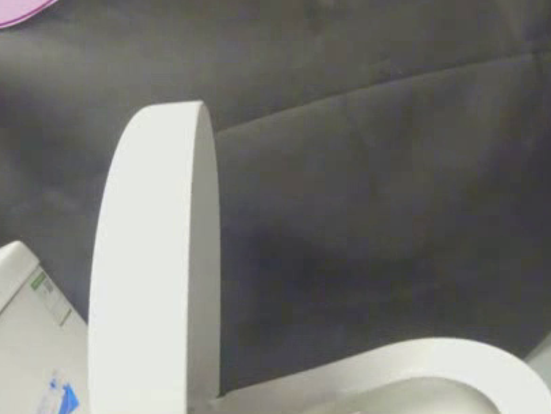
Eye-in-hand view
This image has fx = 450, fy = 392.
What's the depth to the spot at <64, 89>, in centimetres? Approximately 64.1 cm.
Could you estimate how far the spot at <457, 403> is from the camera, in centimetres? Approximately 42.3 cm.
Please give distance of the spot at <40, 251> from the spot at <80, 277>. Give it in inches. Approximately 3.7 in.
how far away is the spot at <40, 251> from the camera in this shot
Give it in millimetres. Approximately 720 mm.
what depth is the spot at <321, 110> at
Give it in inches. Approximately 26.7 in.
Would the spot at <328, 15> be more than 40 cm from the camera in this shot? Yes.
